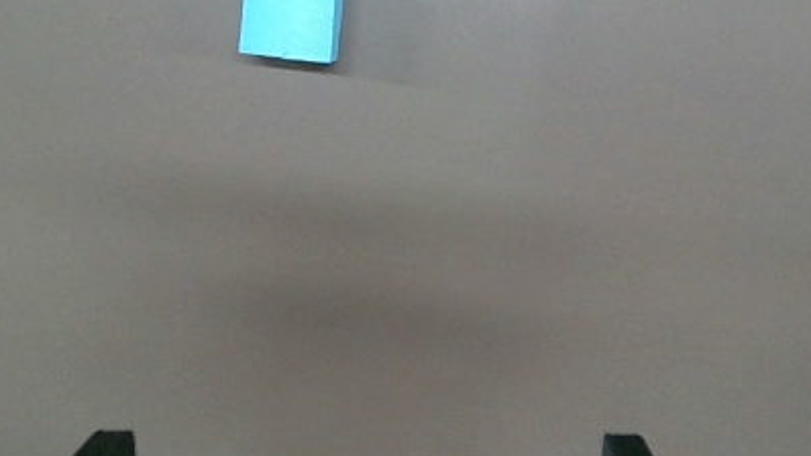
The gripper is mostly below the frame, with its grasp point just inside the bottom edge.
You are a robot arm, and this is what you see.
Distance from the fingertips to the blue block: 0.414 meters.
